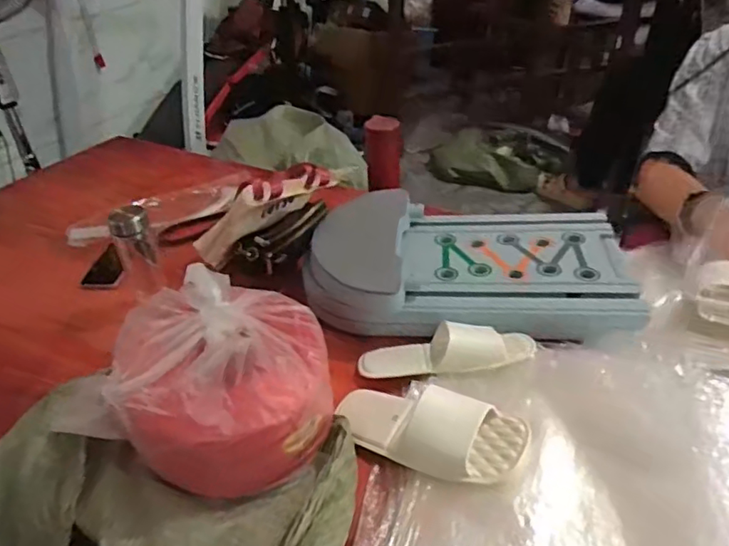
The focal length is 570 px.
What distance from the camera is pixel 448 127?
270.8 cm

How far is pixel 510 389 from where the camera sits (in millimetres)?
739

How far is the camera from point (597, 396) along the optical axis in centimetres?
67.7

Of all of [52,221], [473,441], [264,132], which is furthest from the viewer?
[264,132]

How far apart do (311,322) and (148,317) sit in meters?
0.218

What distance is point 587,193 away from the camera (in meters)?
2.100

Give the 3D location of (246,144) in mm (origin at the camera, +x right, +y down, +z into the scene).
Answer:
(-360, -388, 1706)

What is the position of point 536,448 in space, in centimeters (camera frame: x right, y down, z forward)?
(19.3, 20.1, 65.5)

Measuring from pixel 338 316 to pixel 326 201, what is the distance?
0.751 ft

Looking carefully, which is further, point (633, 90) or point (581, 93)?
point (581, 93)

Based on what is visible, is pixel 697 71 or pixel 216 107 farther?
pixel 216 107

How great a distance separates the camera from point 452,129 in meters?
2.696

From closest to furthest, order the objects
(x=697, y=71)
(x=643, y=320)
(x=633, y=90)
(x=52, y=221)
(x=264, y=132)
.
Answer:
(x=643, y=320) < (x=697, y=71) < (x=52, y=221) < (x=264, y=132) < (x=633, y=90)

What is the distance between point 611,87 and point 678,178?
1.146 metres

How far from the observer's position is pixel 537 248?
0.957m

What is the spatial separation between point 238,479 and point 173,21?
1633 mm

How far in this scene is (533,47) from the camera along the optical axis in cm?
266.7

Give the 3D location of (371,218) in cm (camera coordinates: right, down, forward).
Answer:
(0.9, -9.1, 98.2)

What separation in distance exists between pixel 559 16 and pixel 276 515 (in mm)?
2543

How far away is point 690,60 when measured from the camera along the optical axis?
1.072 meters

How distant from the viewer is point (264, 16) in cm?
232.2

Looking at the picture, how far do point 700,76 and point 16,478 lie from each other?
124.2 centimetres

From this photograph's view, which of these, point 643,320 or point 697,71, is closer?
point 643,320
